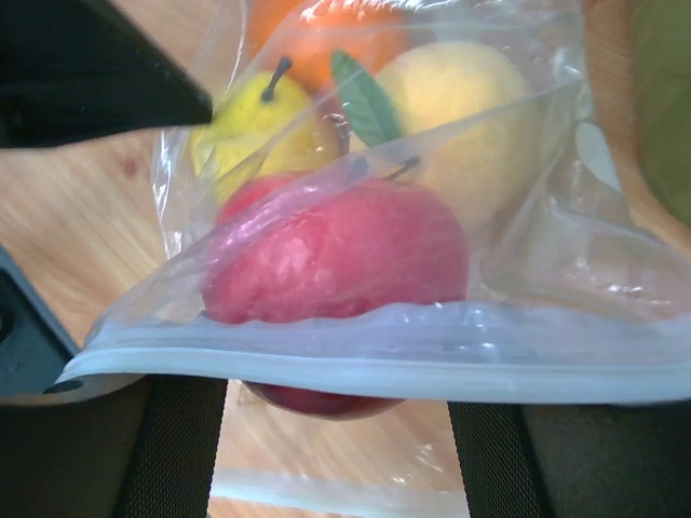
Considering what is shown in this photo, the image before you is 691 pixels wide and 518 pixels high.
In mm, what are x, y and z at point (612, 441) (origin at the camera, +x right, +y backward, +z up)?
(35, -54, -24)

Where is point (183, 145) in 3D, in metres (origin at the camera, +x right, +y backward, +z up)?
(-0.105, -0.278, 0.075)

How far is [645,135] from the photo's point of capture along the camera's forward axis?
189 mm

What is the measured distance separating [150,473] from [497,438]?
7.3cm

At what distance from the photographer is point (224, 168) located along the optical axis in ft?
0.670

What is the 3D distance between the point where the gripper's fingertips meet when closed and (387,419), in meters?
0.102

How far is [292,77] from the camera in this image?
20.4 centimetres

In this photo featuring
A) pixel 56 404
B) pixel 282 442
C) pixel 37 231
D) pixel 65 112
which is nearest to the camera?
pixel 56 404

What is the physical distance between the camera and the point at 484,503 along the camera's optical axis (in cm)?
10.2

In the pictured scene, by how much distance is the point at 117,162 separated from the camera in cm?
29.5

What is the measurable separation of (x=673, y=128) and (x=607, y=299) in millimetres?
80

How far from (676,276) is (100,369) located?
236 mm

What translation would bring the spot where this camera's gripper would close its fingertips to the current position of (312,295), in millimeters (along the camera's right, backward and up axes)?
(-5, 52, 12)

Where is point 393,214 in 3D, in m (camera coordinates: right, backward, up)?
(0.013, -0.107, 0.011)

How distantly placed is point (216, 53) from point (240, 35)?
0.020 m

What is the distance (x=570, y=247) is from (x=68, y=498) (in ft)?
0.714

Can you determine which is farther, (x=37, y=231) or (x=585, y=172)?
(x=37, y=231)

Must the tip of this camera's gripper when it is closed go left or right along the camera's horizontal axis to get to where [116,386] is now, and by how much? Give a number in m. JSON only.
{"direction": "left", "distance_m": 0.040}

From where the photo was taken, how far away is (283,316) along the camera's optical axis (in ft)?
0.322

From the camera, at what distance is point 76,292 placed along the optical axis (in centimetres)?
29.1

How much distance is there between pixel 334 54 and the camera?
203 millimetres

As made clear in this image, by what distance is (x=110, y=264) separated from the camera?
0.937ft

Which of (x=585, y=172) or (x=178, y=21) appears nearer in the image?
(x=585, y=172)

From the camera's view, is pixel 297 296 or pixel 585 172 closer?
pixel 297 296

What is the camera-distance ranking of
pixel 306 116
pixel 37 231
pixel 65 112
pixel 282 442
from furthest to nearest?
pixel 37 231, pixel 282 442, pixel 306 116, pixel 65 112

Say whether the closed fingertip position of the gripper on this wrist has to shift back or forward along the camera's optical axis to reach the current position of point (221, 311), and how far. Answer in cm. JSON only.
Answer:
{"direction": "back", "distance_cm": 4.6}

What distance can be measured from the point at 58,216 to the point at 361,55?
250mm
